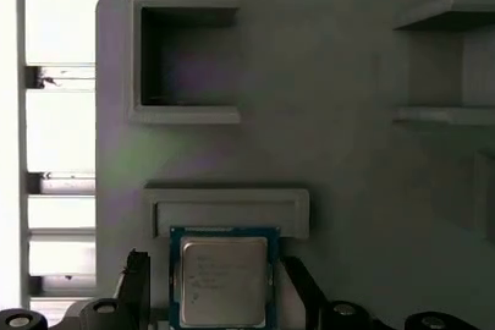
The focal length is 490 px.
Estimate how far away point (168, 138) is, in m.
0.177
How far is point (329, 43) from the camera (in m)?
0.176
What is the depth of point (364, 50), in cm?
17.7
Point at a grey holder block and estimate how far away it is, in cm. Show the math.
Position in the image: (285, 208)
Opposite edges: (150, 213), (308, 213)
Apparent size = 308 − 150 = 158 px
True size ≈ 5.5 cm
Distance from the camera = focal length × true size ÷ apparent size = 490 × 5.5 ÷ 158 = 17.1 cm
